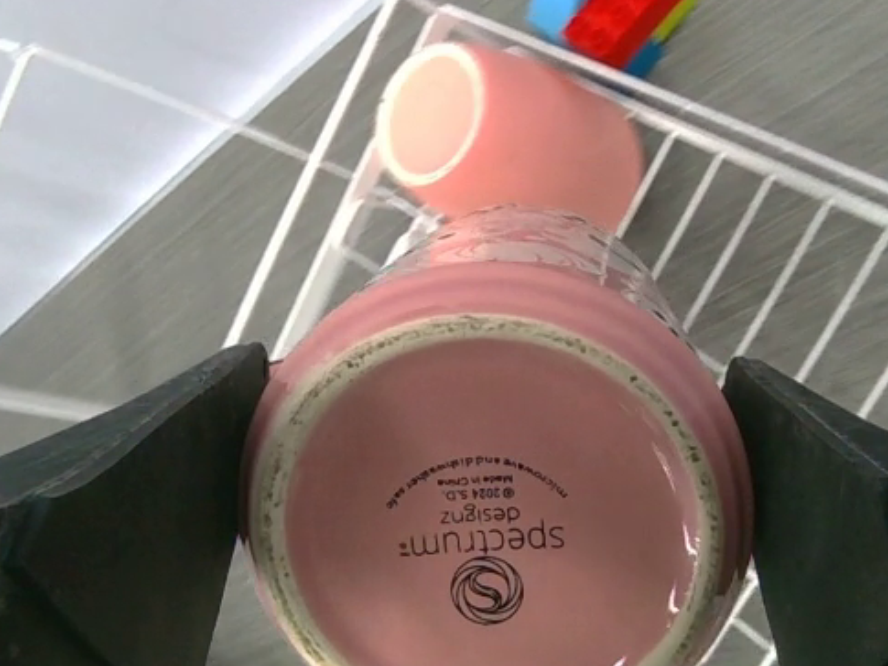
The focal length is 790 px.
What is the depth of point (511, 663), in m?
0.114
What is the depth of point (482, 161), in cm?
29.7
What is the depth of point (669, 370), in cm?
10.7
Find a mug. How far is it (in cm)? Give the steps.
Location: (495, 504)
Edge pixels: (280, 625), (704, 367)
Size in the image = sqrt((704 - 280)^2 + (625 - 367)^2) = 496 px
Physical size: about 7.2 cm
Distance = focal length * physical size / size in the image = 790 * 7.2 / 496 = 11.5 cm
